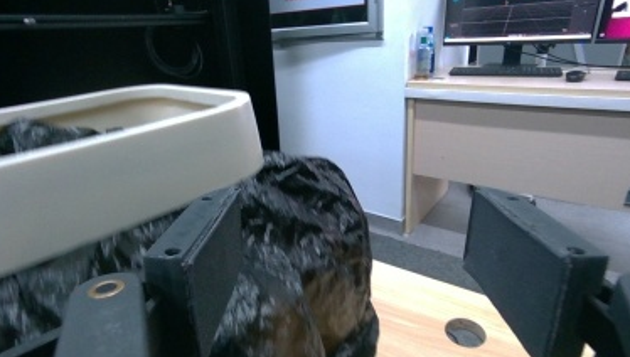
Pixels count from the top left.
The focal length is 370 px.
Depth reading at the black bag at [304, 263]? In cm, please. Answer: Roughly 16 centimeters
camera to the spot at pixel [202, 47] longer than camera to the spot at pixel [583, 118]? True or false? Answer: True
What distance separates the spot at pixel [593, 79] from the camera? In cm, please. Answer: Roughly 129 centimeters
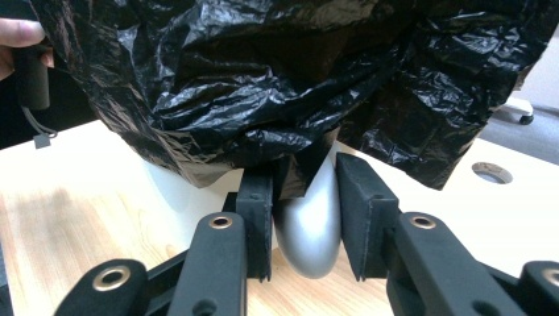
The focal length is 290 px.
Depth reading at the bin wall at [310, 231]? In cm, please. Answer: Roughly 9 centimeters
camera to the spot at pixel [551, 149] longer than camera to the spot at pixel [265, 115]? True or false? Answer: True
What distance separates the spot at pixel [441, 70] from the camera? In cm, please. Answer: Roughly 10 centimeters
